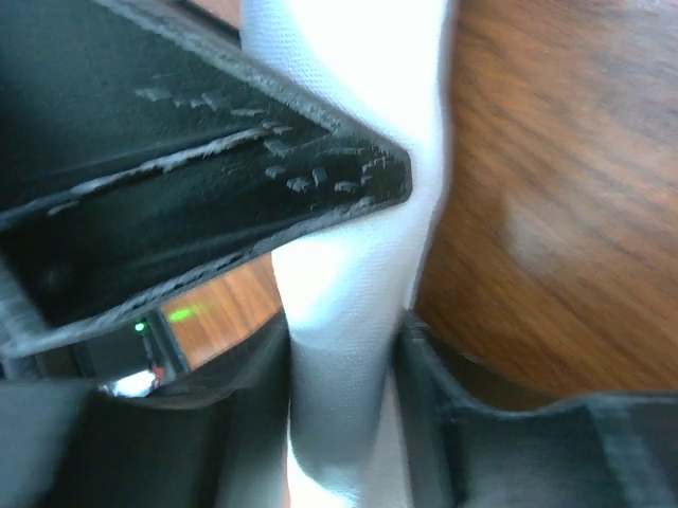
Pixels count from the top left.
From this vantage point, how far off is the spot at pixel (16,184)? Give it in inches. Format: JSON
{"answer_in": 2.6}

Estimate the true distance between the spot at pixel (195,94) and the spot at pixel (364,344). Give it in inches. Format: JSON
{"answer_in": 3.0}

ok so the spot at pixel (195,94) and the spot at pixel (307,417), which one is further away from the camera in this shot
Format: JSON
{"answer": "spot at pixel (307,417)"}

